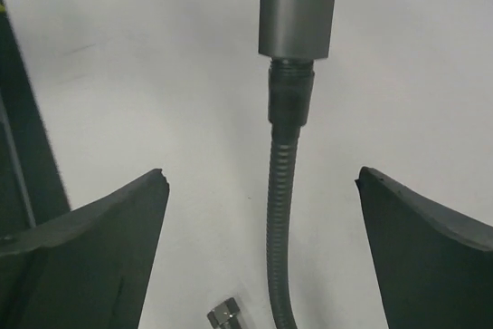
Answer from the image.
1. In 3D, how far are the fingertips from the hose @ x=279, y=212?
Around 4.5 centimeters.
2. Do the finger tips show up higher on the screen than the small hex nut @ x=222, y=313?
Yes.
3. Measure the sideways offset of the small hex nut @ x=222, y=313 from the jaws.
Left: 3.2 centimeters.
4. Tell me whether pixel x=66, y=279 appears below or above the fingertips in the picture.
Below.
